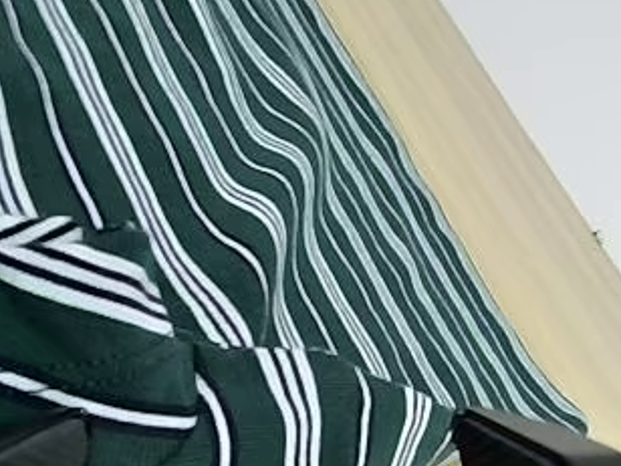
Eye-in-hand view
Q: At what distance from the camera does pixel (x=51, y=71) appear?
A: approximately 16.7 cm
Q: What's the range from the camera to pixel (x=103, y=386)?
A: approximately 10.6 cm
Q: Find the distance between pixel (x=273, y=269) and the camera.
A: approximately 18.7 cm
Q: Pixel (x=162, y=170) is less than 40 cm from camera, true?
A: yep
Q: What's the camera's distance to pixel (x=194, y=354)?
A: approximately 12.5 cm
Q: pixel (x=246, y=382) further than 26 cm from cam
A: nope
